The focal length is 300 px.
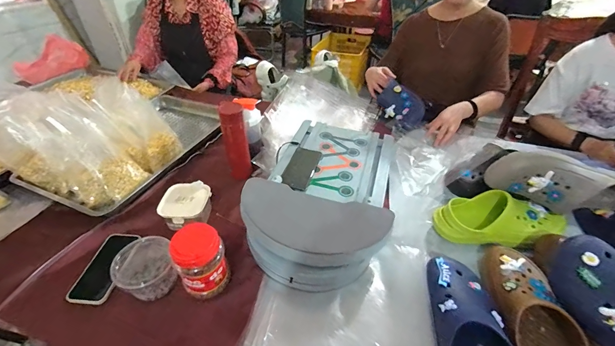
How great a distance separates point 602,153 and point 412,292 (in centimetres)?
72.4

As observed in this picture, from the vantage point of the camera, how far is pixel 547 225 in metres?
0.647

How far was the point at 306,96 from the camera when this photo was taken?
94.5 cm

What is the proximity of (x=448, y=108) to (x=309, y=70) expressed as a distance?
0.706m

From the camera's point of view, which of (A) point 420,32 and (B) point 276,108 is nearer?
(B) point 276,108

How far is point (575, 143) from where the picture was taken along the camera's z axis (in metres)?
0.926

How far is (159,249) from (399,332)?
1.614 feet

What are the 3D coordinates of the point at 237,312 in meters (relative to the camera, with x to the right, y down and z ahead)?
(-0.133, 0.266, 0.566)

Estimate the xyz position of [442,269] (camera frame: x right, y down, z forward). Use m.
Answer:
(0.255, 0.182, 0.569)

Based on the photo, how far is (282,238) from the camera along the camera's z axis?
0.582 meters

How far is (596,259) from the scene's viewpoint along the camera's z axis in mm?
477

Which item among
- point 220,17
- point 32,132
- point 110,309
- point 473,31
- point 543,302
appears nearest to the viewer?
point 543,302

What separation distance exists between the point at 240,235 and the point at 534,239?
644 millimetres

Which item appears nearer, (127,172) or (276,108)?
(127,172)

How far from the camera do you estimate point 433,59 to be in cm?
116.2

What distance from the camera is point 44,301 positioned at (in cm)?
56.4

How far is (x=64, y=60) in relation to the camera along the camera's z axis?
127.1 centimetres

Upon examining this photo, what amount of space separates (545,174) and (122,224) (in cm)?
94.0

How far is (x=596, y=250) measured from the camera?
489 millimetres

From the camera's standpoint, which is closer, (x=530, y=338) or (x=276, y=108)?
(x=530, y=338)

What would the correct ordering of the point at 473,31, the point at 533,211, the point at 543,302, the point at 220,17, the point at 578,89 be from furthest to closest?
the point at 220,17, the point at 473,31, the point at 578,89, the point at 533,211, the point at 543,302

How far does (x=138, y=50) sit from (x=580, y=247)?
5.357ft

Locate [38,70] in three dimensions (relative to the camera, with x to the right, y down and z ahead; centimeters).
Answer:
(-117.4, -44.6, 126.3)
